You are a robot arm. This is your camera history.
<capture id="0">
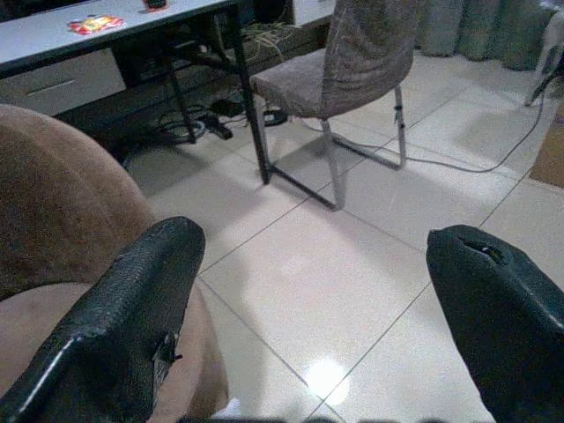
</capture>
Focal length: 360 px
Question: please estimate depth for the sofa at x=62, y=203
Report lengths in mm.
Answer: About 587 millimeters.

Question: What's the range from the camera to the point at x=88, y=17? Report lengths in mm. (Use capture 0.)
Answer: Roughly 948 millimeters from the viewpoint.

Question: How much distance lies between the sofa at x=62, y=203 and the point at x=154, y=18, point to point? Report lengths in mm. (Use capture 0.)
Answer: Estimated: 571 millimeters.

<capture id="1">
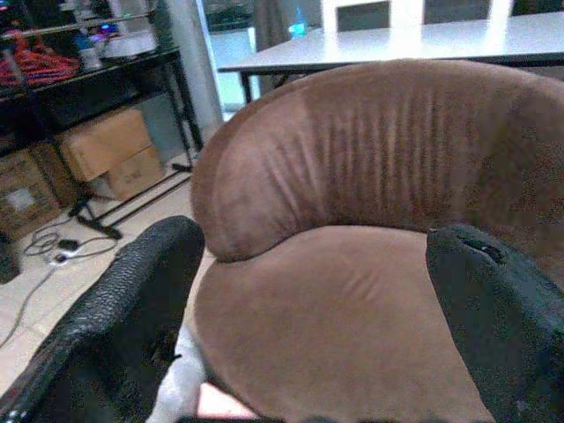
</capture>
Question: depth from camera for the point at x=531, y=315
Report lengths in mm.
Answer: That's 63 millimeters.

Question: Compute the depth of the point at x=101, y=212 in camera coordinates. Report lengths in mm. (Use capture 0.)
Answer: 586 millimeters, roughly.

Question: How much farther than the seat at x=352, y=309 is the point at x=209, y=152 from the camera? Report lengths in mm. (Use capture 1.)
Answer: Estimated 167 millimeters.

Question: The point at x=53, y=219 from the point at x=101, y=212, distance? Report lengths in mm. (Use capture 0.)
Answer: Around 90 millimeters.

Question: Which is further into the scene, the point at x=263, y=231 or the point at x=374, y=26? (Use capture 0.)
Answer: The point at x=263, y=231 is farther.

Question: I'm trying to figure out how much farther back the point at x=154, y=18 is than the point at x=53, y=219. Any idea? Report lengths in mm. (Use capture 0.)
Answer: Around 303 millimeters deeper.

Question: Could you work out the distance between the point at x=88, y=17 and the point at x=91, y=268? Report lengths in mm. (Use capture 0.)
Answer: Around 707 millimeters, point to point.

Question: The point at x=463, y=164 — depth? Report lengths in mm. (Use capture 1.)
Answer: That's 729 millimeters.

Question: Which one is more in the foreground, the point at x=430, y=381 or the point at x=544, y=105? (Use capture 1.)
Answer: The point at x=430, y=381 is nearer.

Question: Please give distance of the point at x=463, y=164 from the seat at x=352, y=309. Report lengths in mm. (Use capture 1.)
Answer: 377 millimeters or so.

